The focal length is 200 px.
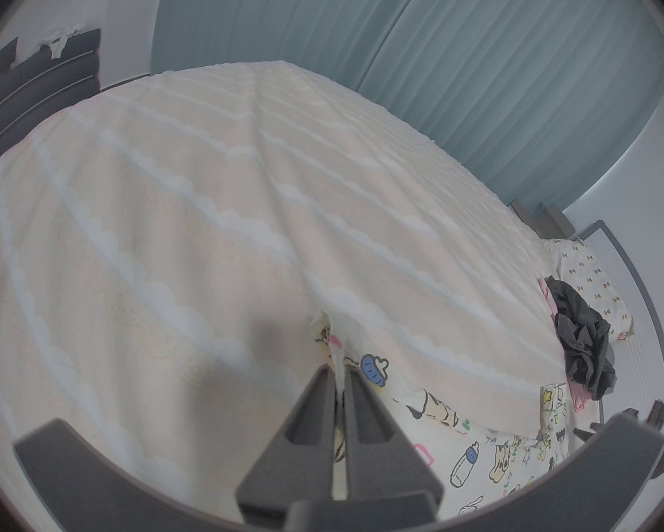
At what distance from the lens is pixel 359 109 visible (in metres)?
0.513

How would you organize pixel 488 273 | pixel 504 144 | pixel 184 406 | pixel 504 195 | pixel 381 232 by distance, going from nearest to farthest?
pixel 184 406, pixel 381 232, pixel 488 273, pixel 504 144, pixel 504 195

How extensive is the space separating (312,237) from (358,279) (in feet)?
0.169

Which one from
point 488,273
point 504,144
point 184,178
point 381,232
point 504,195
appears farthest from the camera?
point 504,195

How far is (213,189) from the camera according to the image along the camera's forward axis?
0.496 feet

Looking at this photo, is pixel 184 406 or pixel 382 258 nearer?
pixel 184 406

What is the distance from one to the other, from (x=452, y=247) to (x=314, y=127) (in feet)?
0.963

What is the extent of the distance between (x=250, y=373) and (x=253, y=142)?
23.0 centimetres

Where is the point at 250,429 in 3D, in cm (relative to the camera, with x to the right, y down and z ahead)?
(-4.2, 8.3, 8.3)

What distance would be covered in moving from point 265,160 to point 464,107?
1.227 meters

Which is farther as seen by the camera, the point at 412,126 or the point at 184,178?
the point at 412,126

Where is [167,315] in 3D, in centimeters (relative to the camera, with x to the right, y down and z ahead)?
(-9.3, 2.8, 9.5)

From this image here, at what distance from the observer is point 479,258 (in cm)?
29.4

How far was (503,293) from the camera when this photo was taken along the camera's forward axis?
10.92 inches

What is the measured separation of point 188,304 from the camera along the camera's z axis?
0.103 metres

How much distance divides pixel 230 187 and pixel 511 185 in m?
1.606

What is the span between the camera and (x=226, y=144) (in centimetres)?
18.6

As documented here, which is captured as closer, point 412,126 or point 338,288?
point 338,288

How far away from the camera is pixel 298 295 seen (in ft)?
0.439

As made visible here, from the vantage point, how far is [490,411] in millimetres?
144

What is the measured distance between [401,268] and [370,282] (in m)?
0.047

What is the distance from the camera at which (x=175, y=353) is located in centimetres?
8.8

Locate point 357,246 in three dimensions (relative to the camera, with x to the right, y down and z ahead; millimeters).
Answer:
(24, -18, 187)
